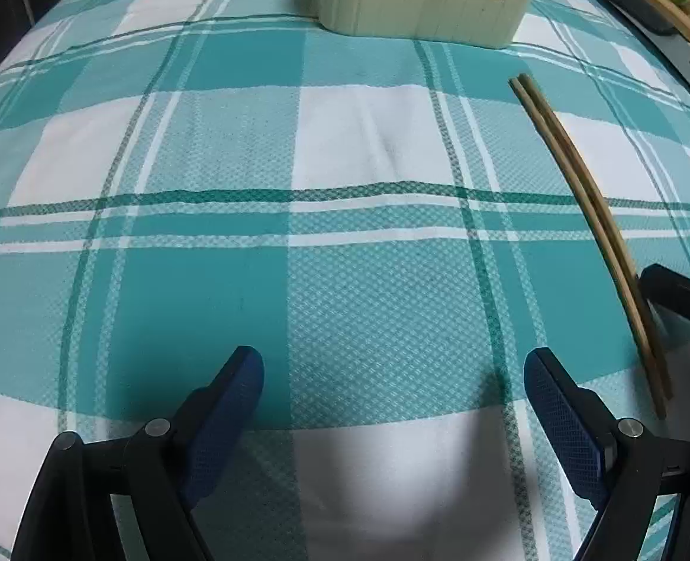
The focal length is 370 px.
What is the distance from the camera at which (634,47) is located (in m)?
0.312

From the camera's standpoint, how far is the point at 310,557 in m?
0.097

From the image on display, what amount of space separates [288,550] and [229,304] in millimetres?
92

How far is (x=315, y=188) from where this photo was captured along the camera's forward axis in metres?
0.158

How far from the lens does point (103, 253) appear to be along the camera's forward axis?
5.40 inches

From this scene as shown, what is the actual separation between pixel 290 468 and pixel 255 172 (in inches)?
4.87

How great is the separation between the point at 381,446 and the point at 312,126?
0.149m

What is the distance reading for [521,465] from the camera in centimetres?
11.4

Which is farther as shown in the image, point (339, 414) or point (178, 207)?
point (178, 207)

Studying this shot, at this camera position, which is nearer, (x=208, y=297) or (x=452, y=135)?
(x=208, y=297)

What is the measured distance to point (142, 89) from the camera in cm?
18.0

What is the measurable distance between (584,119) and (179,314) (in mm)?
280

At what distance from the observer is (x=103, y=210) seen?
146mm

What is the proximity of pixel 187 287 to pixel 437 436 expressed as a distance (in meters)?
0.109

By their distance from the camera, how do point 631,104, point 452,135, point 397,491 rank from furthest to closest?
point 631,104 > point 452,135 > point 397,491

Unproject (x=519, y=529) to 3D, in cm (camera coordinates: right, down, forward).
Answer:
(6.1, 9.6, 10.2)

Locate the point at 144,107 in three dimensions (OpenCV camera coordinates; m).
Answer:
(-0.122, -0.097, 0.174)

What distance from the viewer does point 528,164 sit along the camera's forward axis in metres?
0.178

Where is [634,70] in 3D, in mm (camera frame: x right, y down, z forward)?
(327, -240, 267)

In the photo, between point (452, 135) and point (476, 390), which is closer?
point (476, 390)

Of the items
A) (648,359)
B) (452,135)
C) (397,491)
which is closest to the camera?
(397,491)

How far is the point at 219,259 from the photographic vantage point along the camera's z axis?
14.1cm

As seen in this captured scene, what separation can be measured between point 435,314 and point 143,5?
0.364 meters
